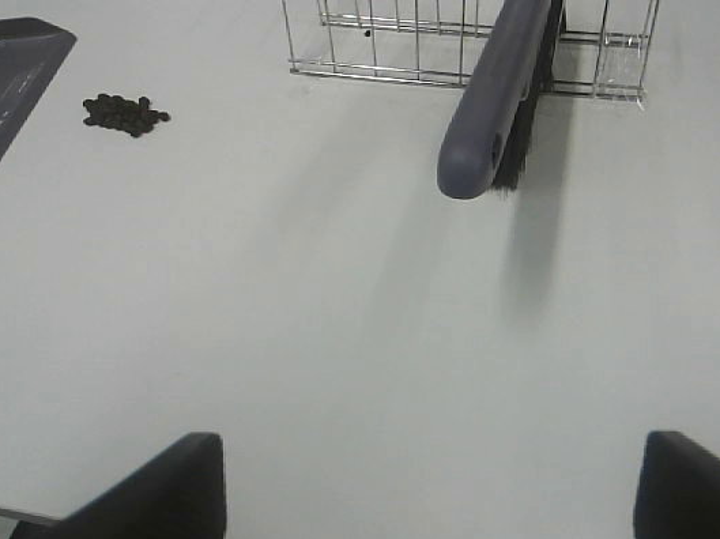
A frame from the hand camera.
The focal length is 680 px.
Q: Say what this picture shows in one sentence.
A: The picture shows a white surface with a grey brush on a wire rack, a little pile of dark bean-like pieces, and part of a grey object at the left, seen from between two dark gripper fingers.
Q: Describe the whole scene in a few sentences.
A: A grey brush with dark bristles rests against a silver wire basket or rack at the far side of a plain white surface. To the left is a small pile of dark, round bean-like pieces, with part of a grey object that looks like a dustpan at the left edge. Two dark gripper fingers show in the bottom corners.
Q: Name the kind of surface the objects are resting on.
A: A plain white tabletop
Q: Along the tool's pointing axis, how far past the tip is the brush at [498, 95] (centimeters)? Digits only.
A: 26.4
